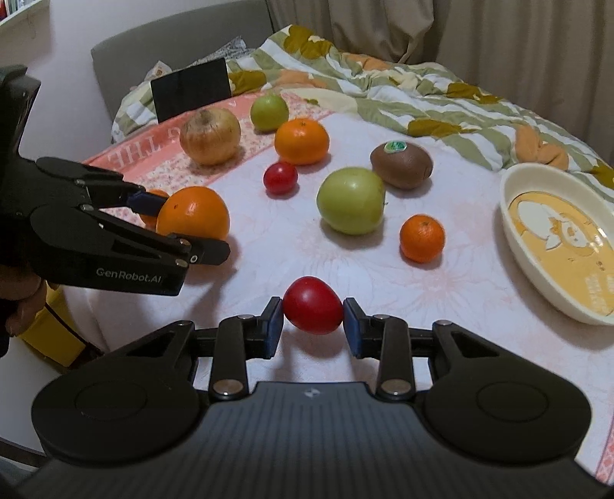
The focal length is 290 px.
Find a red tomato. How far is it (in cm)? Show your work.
Location: (313, 305)
Opposite edges: (288, 287), (338, 327)
Size in the image = √((338 − 288)² + (327 − 287)²) = 64 px
True size ≈ 3.1 cm
Depth = focal length × true size ÷ size in the image = 290 × 3.1 ÷ 64 = 14.0 cm
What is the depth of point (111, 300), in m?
0.20
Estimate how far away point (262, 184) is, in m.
0.29
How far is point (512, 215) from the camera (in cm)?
22.5
